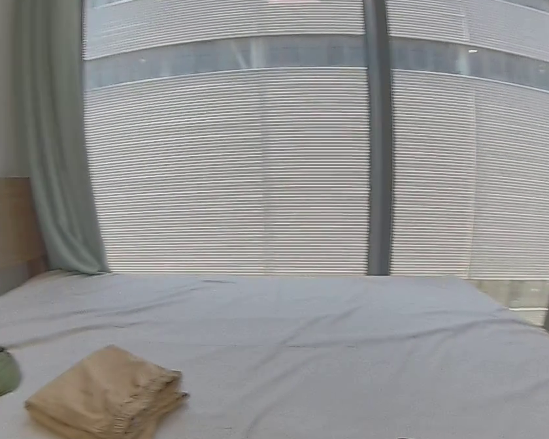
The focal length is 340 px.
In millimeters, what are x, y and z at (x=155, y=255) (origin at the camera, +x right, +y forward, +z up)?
(-566, 1552, -162)

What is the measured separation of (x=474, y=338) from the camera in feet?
2.614

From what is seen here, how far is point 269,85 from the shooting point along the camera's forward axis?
5.026 ft

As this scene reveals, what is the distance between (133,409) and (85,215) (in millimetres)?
1237

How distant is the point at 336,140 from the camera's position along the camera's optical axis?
5.101ft

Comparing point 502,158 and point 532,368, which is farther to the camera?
point 502,158

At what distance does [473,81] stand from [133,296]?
1.712 m

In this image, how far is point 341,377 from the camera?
627mm

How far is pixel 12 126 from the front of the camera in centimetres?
132.2

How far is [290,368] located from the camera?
26.13 inches

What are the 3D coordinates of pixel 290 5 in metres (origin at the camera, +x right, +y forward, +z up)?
(0.093, 1.507, 1.015)

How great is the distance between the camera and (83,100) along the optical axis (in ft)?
4.601

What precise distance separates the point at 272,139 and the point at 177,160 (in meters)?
0.446

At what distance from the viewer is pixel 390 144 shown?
4.658 ft

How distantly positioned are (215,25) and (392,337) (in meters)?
1.513

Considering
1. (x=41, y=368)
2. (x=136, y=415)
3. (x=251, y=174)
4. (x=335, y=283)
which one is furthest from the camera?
(x=251, y=174)

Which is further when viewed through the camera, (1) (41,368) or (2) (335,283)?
(2) (335,283)

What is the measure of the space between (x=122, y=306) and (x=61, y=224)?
2.112 feet

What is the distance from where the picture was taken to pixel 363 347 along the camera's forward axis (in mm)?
761

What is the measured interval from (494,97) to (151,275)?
1766 millimetres

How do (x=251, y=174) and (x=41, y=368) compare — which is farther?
(x=251, y=174)

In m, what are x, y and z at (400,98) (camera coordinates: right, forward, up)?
(0.549, 1.439, 0.531)

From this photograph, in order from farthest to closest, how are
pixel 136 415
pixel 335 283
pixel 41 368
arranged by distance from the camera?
pixel 335 283, pixel 41 368, pixel 136 415
